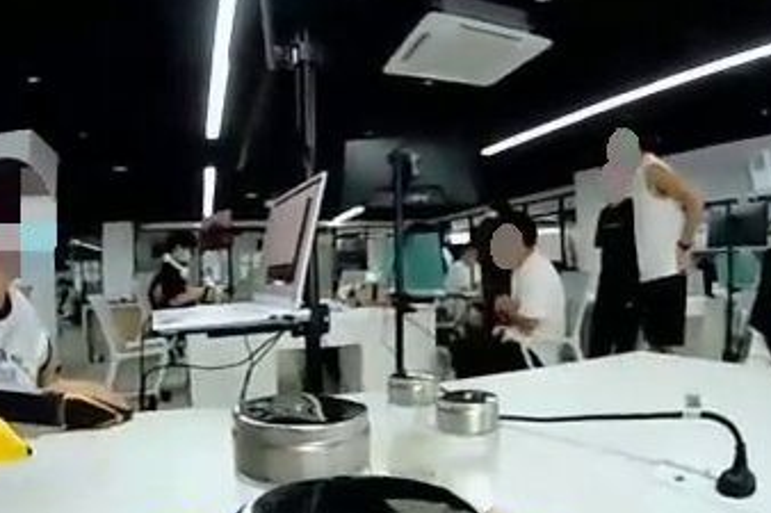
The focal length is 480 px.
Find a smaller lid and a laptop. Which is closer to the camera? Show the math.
Smaller lid: pixel (468, 413), depth ≈ 31.5 cm
Laptop: pixel (286, 283), depth ≈ 87.8 cm
Depths: 31.5 < 87.8
Closer to the camera: smaller lid
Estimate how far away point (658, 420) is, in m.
0.493
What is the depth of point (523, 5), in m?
2.566
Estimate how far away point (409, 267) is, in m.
2.007
